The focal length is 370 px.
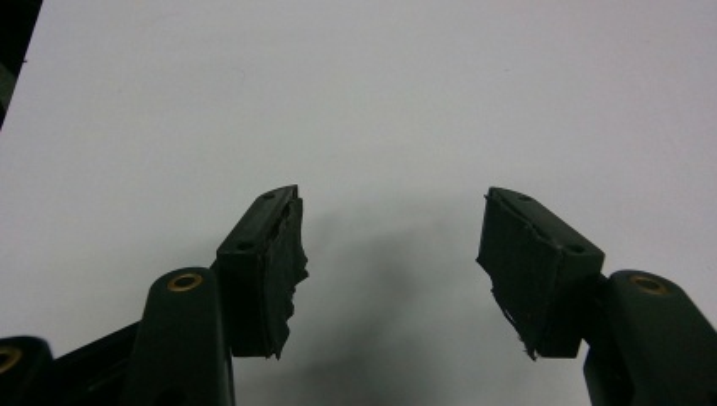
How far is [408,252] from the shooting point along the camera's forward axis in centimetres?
13.8

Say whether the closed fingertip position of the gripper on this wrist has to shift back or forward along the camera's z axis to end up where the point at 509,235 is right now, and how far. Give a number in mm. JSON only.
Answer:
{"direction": "back", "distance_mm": 24}

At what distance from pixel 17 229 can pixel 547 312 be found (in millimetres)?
187

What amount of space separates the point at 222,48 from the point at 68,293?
13.9 cm

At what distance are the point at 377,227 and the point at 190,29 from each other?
0.16 m

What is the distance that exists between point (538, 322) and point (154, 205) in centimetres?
14.3

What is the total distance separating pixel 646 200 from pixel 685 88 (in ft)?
0.26

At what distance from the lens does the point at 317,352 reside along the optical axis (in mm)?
121

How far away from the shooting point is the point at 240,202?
0.492 feet

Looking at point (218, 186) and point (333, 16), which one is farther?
point (333, 16)

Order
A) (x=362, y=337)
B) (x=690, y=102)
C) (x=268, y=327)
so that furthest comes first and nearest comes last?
(x=690, y=102) → (x=362, y=337) → (x=268, y=327)

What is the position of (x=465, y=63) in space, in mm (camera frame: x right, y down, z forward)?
(57, -73, 191)

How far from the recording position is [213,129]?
170 mm

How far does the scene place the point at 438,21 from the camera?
8.26 inches

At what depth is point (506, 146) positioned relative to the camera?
0.16 m

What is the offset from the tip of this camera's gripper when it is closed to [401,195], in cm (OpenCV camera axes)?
(0.8, -1.0, 3.9)

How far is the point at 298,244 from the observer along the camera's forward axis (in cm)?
10.1

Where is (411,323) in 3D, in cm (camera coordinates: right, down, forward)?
(1.9, 4.2, 12.5)

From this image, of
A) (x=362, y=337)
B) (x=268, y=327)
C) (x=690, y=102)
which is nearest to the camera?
(x=268, y=327)

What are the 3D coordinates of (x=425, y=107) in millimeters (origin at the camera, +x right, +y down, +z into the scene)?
(33, -46, 176)

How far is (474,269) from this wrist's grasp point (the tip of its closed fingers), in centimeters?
4.4

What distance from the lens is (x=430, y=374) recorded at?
0.383ft

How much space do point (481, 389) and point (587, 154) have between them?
113 millimetres

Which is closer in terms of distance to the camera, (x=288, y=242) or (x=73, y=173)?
(x=288, y=242)

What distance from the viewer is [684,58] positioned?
0.19 meters

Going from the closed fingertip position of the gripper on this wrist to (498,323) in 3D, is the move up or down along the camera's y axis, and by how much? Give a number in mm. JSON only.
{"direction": "down", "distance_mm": 35}

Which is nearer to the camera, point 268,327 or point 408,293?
point 268,327
